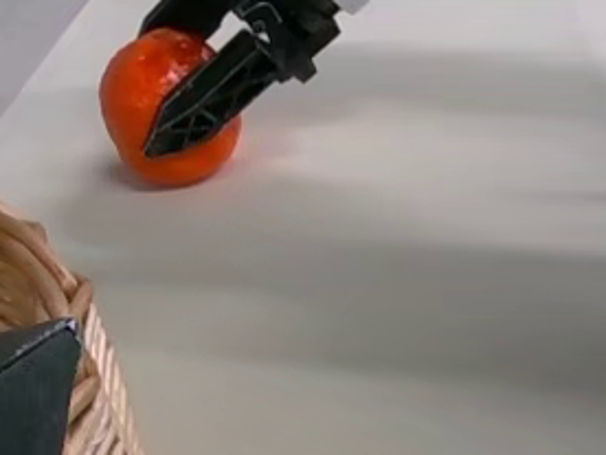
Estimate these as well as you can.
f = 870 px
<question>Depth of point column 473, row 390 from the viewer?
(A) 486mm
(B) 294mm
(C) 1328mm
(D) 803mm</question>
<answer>B</answer>
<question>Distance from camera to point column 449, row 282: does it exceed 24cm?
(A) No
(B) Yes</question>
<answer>B</answer>
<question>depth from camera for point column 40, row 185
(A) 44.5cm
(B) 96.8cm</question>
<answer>A</answer>
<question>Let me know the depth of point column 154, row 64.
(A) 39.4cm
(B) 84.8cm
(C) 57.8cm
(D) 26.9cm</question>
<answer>A</answer>
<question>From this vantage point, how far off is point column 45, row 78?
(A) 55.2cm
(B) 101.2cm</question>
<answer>A</answer>
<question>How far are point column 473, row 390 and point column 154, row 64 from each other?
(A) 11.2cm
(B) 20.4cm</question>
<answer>B</answer>
